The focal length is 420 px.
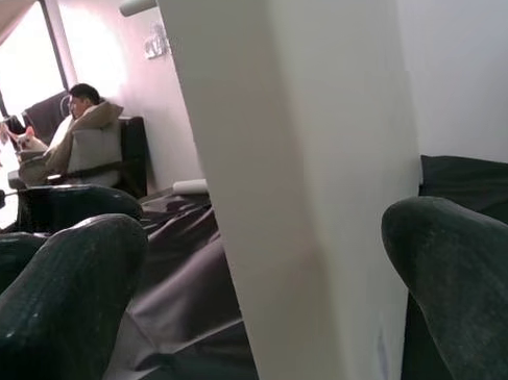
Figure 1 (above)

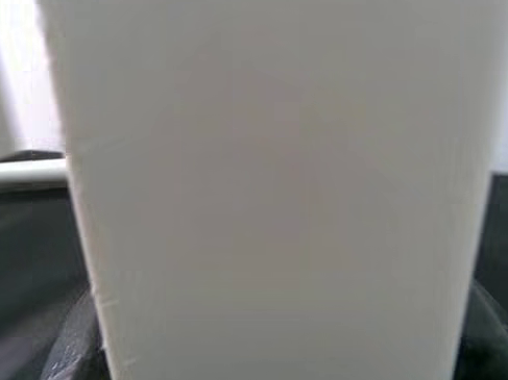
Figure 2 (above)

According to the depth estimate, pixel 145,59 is 4.9 cm from the camera.
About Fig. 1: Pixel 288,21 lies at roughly 11.2 cm from the camera.
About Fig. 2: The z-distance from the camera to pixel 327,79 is 5.0 cm.
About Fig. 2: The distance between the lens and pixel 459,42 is 4.9 cm.
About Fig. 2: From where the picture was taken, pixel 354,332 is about 5.8 cm away.
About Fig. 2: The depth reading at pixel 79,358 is 5.8 cm.
